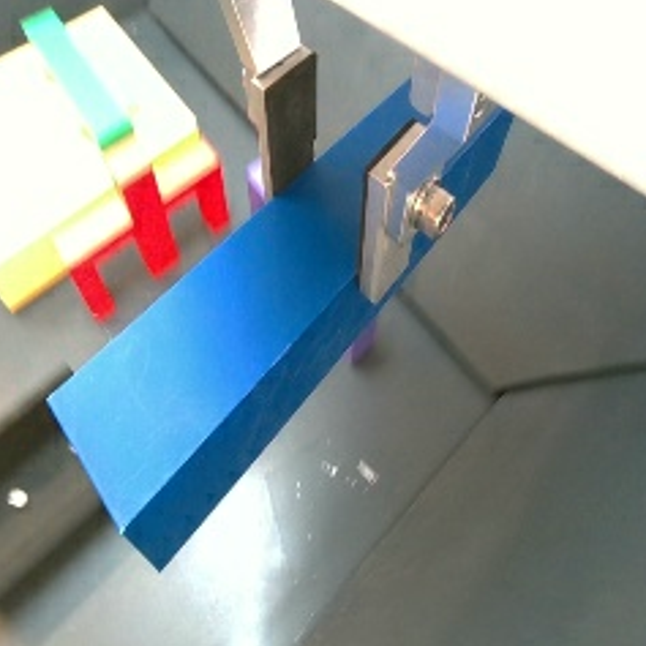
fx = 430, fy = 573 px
For the spot at (620, 451) versus the spot at (230, 39), the deeper object is the spot at (230, 39).
Comparing the spot at (181, 213) and the spot at (50, 614), the more distant object is the spot at (181, 213).
Of the pair the spot at (284, 211) and the spot at (391, 426), the one farther out is the spot at (391, 426).
The picture puts the spot at (31, 287) at a depth of 409 millimeters.
